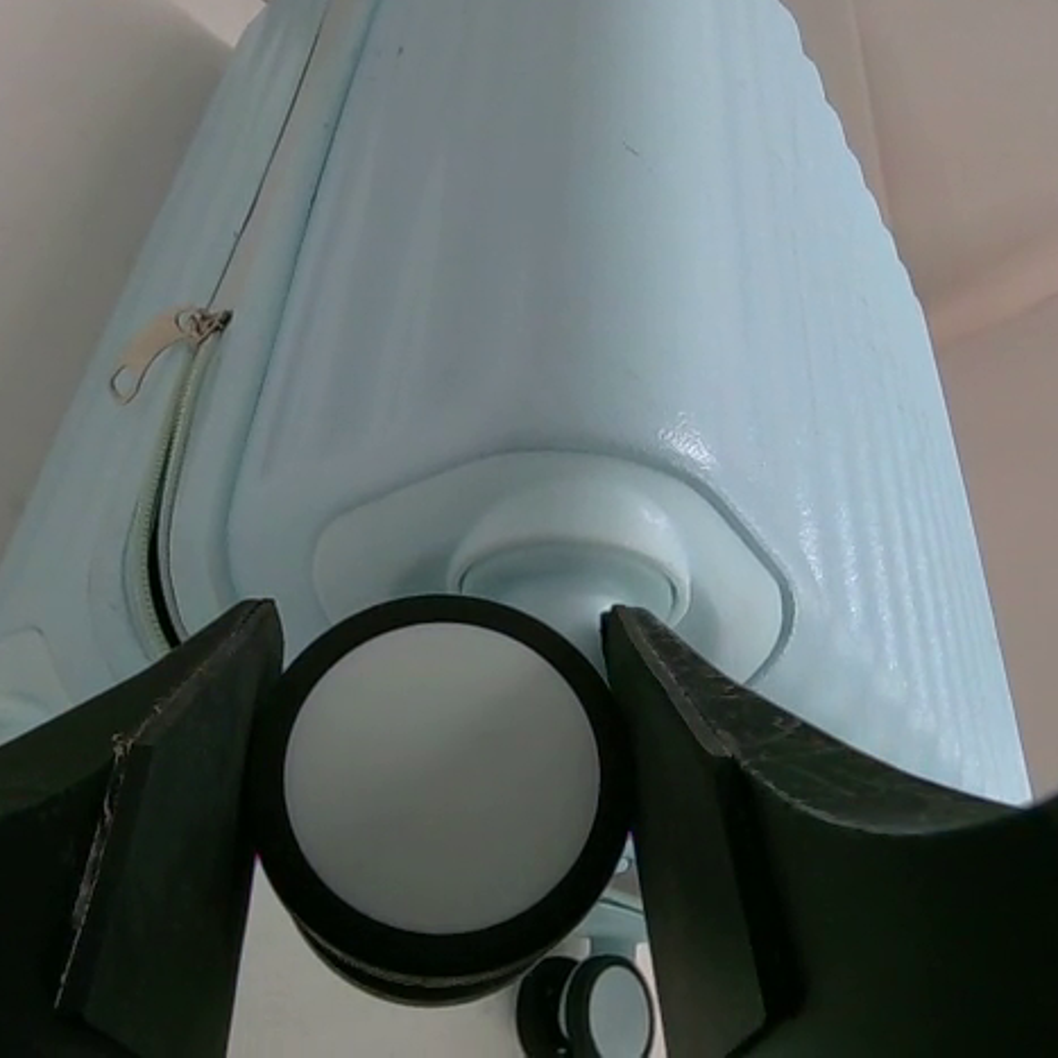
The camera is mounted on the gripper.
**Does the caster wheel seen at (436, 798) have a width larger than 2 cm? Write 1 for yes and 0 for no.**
1

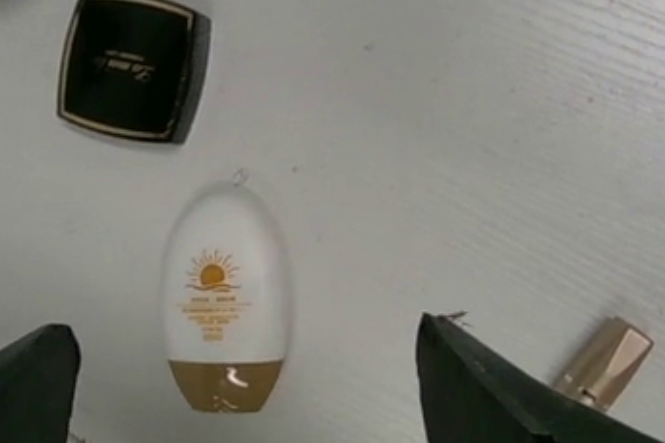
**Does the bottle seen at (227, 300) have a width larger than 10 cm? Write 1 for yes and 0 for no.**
0

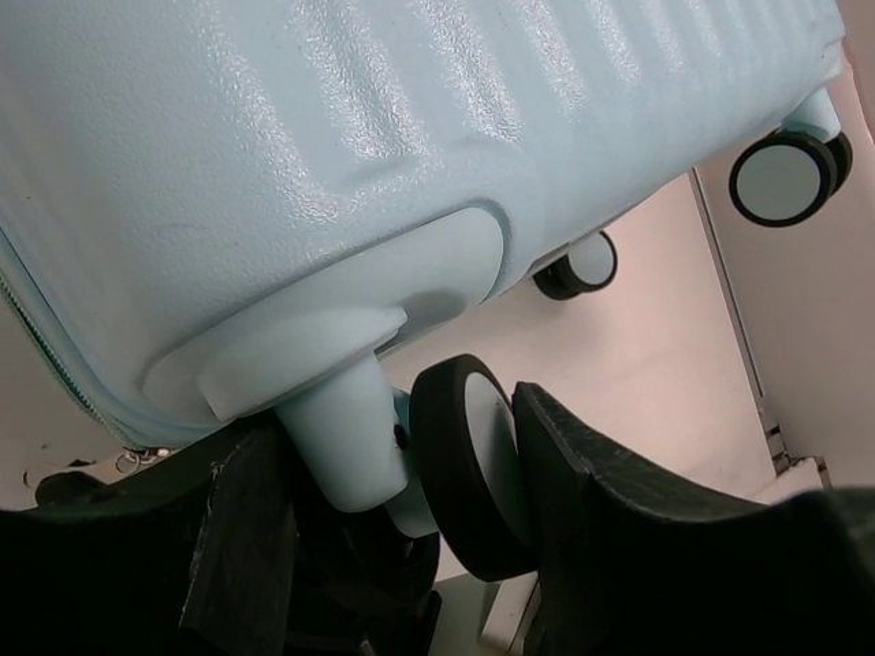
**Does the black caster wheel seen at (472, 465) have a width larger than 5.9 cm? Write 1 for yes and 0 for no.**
0

